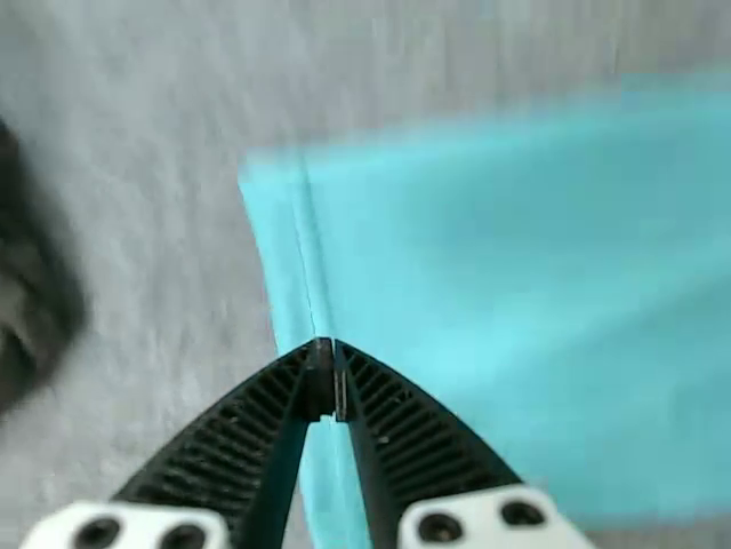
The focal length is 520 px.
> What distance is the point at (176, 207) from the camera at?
about 0.185 m
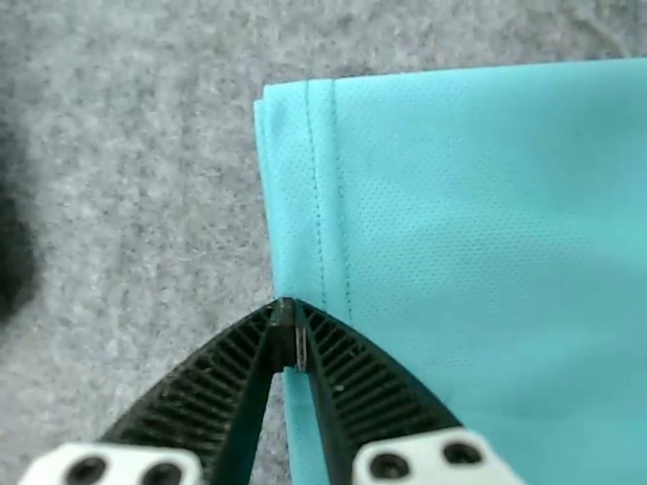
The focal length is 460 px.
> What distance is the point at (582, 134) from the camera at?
about 0.116 m
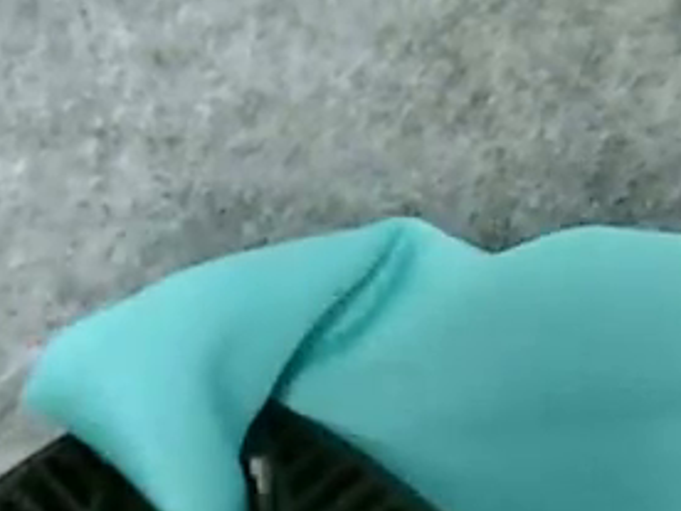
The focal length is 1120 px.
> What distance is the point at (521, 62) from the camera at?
about 0.116 m
